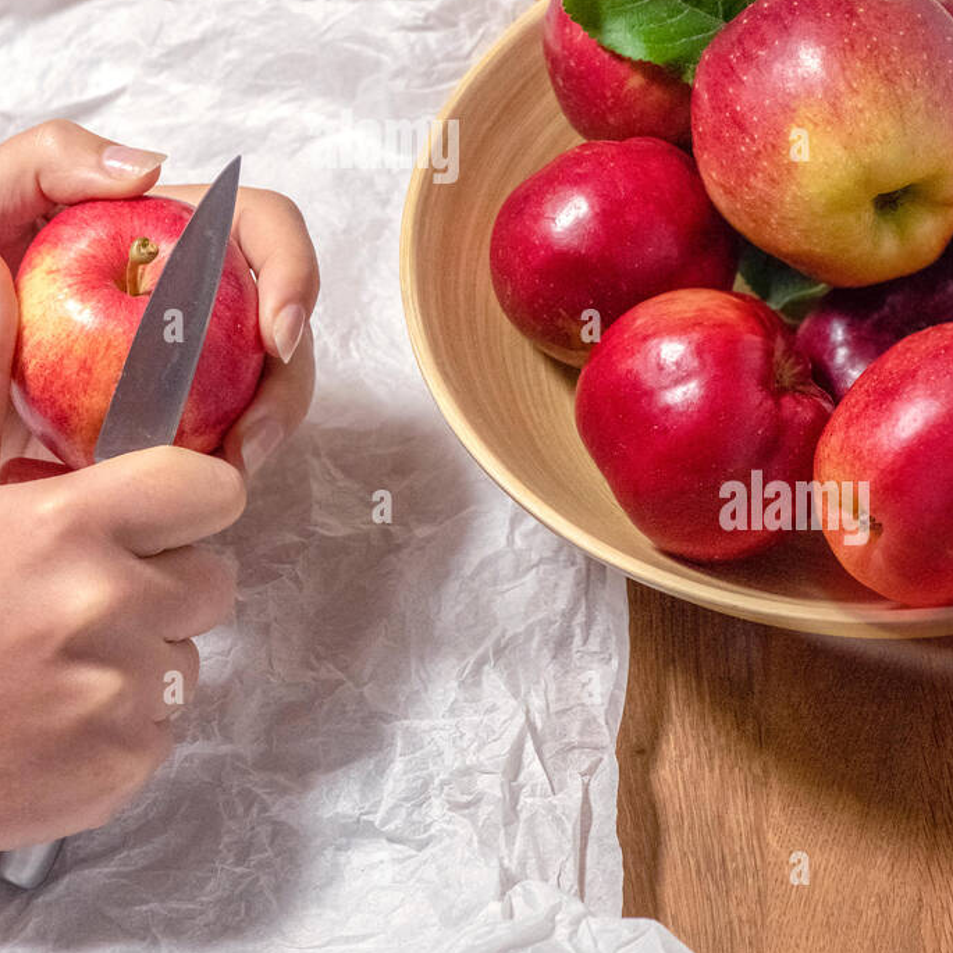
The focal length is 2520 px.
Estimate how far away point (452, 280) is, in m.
0.705
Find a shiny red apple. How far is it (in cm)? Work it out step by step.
Position in the image: (106, 319)
Edges: (21, 266), (251, 399)
Span in pixels = √((251 - 21)² + (399 - 266)²) = 266 px
Physical span ≈ 7.0 cm
Depth = focal length × physical span / span in pixels = 2520 × 7.0 / 266 = 66.3 cm
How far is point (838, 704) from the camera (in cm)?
69.1
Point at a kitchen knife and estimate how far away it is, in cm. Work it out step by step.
Position in the image: (153, 395)
Edges: (14, 884), (235, 157)
Span in pixels = √((235 - 14)² + (884 - 157)²) = 760 px
Physical span ≈ 19.0 cm
Depth = focal length × physical span / span in pixels = 2520 × 19.0 / 760 = 63.0 cm
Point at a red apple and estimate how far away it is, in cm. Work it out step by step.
Position in the image: (703, 423)
Edges: (668, 294), (742, 558)
Span in pixels = √((742 - 668)² + (558 - 294)²) = 274 px
Physical span ≈ 7.0 cm
Depth = focal length × physical span / span in pixels = 2520 × 7.0 / 274 = 64.4 cm
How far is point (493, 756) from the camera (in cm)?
69.9
